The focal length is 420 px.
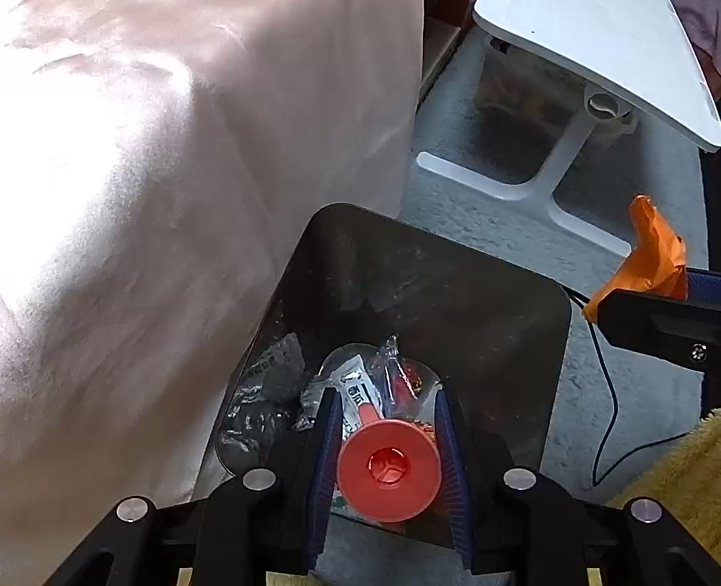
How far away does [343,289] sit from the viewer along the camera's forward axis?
14.22 inches

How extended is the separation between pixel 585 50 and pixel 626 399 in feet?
1.475

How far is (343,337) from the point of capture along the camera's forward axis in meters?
0.464

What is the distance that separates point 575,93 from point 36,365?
2.191ft

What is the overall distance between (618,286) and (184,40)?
178 mm

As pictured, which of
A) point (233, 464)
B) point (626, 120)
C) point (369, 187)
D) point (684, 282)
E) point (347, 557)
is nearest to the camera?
point (684, 282)

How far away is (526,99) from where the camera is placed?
0.581m

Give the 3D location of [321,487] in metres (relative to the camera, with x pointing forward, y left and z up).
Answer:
(0.081, 0.009, -0.040)

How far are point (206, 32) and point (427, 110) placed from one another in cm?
56.6

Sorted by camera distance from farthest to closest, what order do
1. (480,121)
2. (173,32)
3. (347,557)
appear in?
1. (480,121)
2. (347,557)
3. (173,32)

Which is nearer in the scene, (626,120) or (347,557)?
(347,557)

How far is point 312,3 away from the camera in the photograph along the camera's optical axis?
0.510ft

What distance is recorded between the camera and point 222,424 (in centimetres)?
24.1

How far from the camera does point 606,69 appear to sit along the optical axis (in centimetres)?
35.0

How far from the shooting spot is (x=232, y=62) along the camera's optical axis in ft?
0.441

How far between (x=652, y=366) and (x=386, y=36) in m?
0.563

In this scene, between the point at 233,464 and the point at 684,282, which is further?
the point at 233,464

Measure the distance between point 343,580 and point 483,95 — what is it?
714 mm

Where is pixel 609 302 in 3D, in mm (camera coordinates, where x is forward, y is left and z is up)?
(114, -76, -3)

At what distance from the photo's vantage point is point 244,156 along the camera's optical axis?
6.49 inches

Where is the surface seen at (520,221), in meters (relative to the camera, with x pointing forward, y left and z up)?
(0.572, -0.228, 0.103)

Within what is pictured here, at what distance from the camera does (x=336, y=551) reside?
0.398 metres

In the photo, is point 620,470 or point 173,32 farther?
point 620,470
